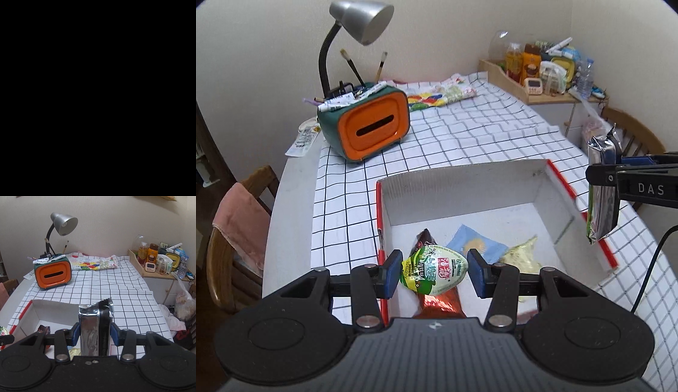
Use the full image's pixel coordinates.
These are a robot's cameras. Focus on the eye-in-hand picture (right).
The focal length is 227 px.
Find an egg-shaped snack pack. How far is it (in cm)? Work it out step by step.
Pixel: (434, 270)
Opposite edges: (425, 295), (441, 246)
Apparent size = sqrt((441 - 425)^2 + (295 - 246)^2) = 52 px
Real size: about 3.5 cm
Distance = focal length * real size / apparent size = 227 * 3.5 / 52 = 15.3 cm
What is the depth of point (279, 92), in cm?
64.7
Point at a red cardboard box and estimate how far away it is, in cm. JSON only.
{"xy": [551, 193], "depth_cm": 33.7}
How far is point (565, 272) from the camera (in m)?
0.31
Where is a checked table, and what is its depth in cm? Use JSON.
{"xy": [467, 133], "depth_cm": 57.9}
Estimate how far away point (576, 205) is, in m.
0.28
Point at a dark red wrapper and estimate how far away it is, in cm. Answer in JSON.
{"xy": [440, 301], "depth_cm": 24.6}
